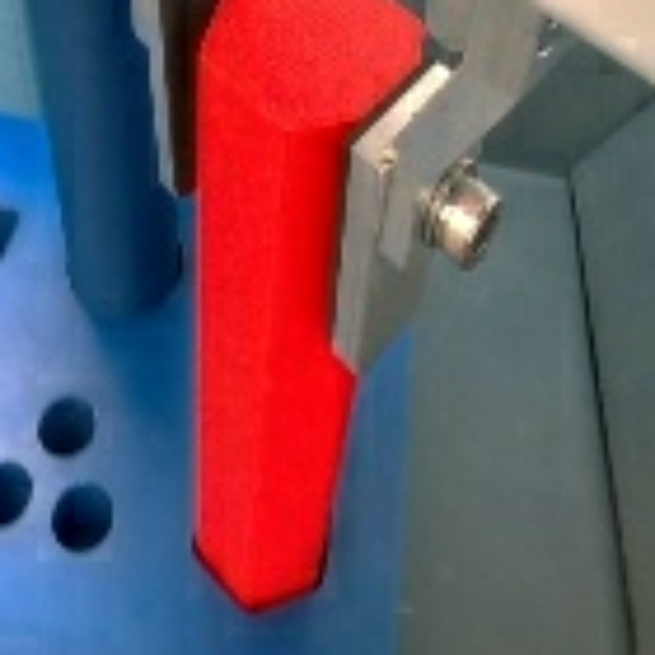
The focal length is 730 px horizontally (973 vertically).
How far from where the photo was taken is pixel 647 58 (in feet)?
0.244

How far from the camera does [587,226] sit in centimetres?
37.7

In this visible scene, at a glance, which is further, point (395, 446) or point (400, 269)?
point (395, 446)

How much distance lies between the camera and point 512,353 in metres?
0.340

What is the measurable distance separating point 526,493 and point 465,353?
0.057m

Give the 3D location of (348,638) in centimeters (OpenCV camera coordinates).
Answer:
(0.6, 6.7, 20.7)

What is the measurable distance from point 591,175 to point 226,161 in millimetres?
305

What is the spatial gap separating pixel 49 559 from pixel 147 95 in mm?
106

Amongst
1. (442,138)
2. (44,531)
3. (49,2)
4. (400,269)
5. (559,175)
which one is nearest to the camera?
(442,138)

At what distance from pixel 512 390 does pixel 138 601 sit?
0.617 ft

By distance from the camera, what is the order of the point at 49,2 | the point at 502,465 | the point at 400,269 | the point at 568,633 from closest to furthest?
the point at 400,269 < the point at 49,2 < the point at 568,633 < the point at 502,465

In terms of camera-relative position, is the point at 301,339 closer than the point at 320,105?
No

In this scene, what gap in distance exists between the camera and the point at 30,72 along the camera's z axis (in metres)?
0.292

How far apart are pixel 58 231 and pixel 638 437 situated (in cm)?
23.7

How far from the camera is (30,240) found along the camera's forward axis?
0.882ft

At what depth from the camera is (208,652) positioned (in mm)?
198

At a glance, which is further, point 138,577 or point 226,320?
point 138,577

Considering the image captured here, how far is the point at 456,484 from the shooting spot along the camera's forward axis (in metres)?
0.300

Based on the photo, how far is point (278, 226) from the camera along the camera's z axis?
0.414 ft

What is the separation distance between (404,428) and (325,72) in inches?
5.42

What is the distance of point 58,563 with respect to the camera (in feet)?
0.674

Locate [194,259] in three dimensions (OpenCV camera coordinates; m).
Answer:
(-0.051, -0.019, 0.274)

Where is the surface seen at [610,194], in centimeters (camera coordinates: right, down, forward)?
(13.7, -4.8, 37.5)
